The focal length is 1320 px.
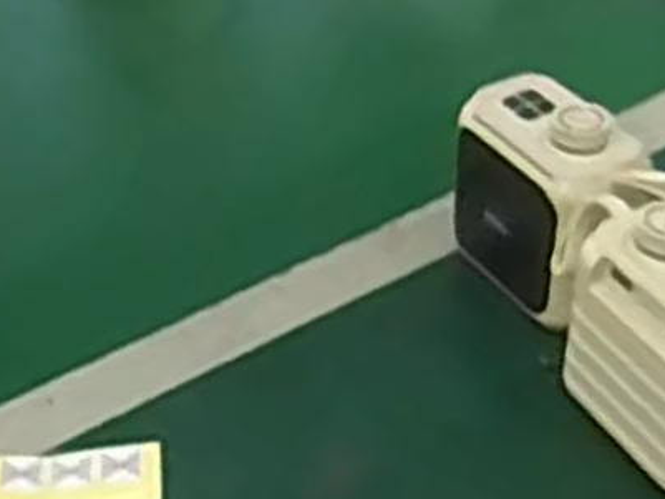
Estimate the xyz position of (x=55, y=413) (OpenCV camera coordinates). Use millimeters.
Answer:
(-123, 73, 585)

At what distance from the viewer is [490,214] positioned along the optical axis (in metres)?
0.629

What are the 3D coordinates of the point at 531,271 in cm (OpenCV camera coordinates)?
(9.1, 1.0, 61.0)

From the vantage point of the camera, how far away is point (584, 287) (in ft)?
1.774

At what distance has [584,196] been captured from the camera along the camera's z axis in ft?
1.860

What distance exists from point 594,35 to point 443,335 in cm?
41.3

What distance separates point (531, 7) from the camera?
3.162ft

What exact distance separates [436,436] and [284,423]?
0.217 feet

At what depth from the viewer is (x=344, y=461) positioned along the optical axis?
56.0 cm

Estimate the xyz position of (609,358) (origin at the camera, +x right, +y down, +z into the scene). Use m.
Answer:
(0.112, 0.044, 0.539)

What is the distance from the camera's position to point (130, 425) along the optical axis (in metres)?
0.577

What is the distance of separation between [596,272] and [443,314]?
11.2 cm

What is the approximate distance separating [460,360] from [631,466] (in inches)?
3.59

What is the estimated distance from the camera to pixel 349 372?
0.598m

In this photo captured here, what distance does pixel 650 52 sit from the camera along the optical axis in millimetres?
943

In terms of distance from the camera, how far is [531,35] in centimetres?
96.2
